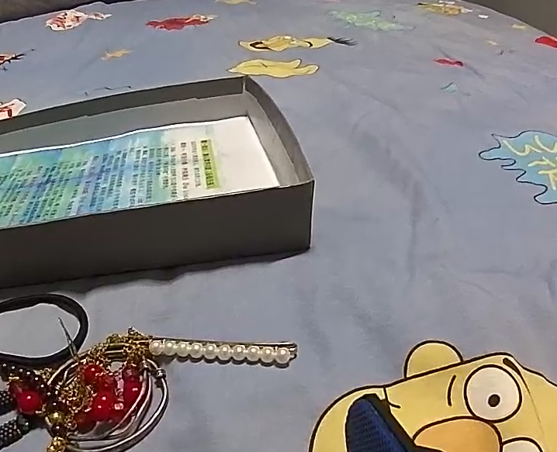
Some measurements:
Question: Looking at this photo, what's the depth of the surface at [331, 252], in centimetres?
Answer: about 23.3 centimetres

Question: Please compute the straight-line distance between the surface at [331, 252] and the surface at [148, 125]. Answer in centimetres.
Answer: about 21.2 centimetres

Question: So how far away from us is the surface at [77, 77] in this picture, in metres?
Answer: about 0.544 metres

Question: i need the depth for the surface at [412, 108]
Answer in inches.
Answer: about 16.1 inches

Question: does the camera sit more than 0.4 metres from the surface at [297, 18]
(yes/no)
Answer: yes

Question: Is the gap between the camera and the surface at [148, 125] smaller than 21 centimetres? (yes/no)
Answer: no

